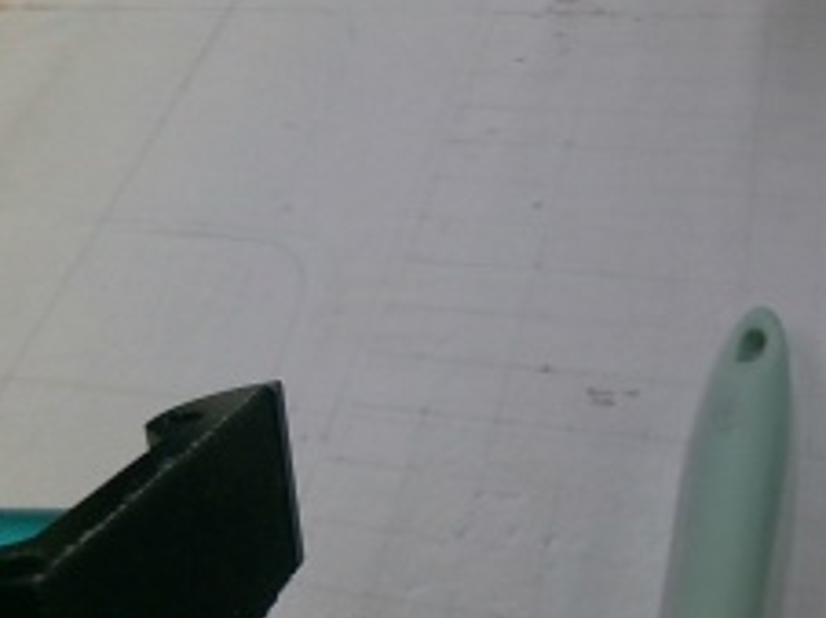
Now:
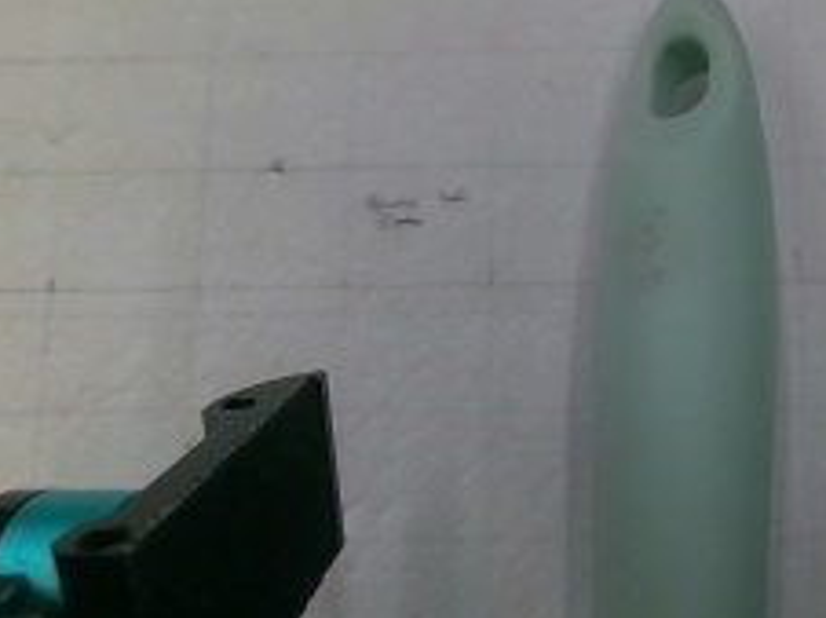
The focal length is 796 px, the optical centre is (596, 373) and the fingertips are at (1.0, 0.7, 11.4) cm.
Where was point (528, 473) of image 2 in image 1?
[650, 533]
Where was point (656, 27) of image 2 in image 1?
[742, 323]
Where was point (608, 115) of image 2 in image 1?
[715, 362]
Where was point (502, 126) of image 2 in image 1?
[661, 362]
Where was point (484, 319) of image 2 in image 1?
[638, 452]
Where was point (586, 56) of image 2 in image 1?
[707, 335]
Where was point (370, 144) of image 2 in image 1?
[594, 363]
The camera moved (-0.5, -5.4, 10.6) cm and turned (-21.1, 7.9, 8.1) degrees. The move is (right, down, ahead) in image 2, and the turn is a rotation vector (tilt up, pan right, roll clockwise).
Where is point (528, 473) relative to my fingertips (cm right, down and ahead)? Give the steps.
Match in image 1: (650, 533)
Lens distortion: small
With the camera's turn undone = (650, 533) rotated by (21.1, -7.9, -8.1) degrees = (540, 236)
Shift in y = 236 − 473 = -237 px
Pixels from centre = 236 − 373 = -137 px
Depth = (focal length × move down − pixels from centre × move ahead) / shift = (796 × (-5.4) − (-137) × 10.6) / (-237) = (-4298.4 − (-1452.2)) / (-237) = -2846.2 / (-237) = 12.0 cm
Right of the camera = (x − centre x) × depth / focal length = (528 − 596) × 12.0 / 796 = -1.0 cm
Down from the camera = (y − centre y) × depth / focal length = (473 − 373) × 12.0 / 796 = 1.5 cm
Offset = (right, down, depth) − fingertips = (-1.0, 1.5, 12.0) − (1.0, 0.7, 11.4) = (-2.0, 0.8, 0.6) cm
If I closed now, would that point be between the fingertips? yes
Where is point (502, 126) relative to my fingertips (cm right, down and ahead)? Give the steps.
Match in image 1: (661, 362)
Lens distortion: small
With the camera's turn undone = (661, 362) rotated by (21.1, -7.9, -8.1) degrees = (526, 52)
Shift in y = 52 − 126 = -74 px
Pixels from centre = 52 − 373 = -321 px
Depth = (focal length × move down − pixels from centre × move ahead) / shift = (796 × (-5.4) − (-321) × 10.6) / (-74) = (-4298.4 − (-3402.6)) / (-74) = -895.8 / (-74) = 12.1 cm
Right of the camera = (x − centre x) × depth / focal length = (502 − 596) × 12.1 / 796 = -1.4 cm
Down from the camera = (y − centre y) × depth / focal length = (126 − 373) × 12.1 / 796 = -3.8 cm
Offset = (right, down, depth) − fingertips = (-1.4, -3.8, 12.1) − (1.0, 0.7, 11.4) = (-2.4, -4.5, 0.7) cm
If I closed now, would that point be between the fingertips? no
